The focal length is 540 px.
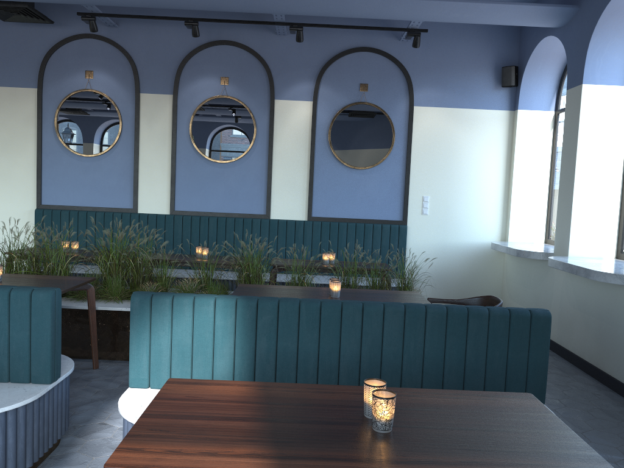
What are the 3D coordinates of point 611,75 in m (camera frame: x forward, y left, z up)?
(5.22, -2.89, 1.53)

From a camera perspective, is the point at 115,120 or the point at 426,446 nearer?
the point at 426,446

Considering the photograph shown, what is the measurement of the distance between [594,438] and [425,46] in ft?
16.5

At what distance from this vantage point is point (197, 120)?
6914 millimetres

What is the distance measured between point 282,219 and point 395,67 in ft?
7.94

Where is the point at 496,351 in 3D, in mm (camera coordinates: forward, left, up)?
(2824, -963, -616)

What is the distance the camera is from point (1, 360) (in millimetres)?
2808

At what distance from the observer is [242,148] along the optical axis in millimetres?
6944

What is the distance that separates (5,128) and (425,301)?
5894 mm

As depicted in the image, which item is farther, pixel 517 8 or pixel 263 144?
pixel 263 144

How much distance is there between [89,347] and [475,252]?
15.7ft

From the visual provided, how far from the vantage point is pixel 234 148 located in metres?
6.94

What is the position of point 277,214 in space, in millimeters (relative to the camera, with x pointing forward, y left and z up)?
(7024, 448, 250)

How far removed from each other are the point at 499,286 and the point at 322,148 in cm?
294

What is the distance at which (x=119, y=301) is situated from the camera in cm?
479

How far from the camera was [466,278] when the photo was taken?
23.3 ft

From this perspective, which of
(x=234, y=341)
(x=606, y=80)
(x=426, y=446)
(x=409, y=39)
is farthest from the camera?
(x=409, y=39)

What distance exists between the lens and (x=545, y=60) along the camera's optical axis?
6562 mm

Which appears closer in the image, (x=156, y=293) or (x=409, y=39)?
(x=156, y=293)

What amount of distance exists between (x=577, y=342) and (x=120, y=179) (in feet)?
18.3

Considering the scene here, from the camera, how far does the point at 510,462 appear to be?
5.18ft

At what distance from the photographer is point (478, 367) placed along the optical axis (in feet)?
9.28

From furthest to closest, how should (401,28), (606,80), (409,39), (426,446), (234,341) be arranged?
1. (409,39)
2. (401,28)
3. (606,80)
4. (234,341)
5. (426,446)
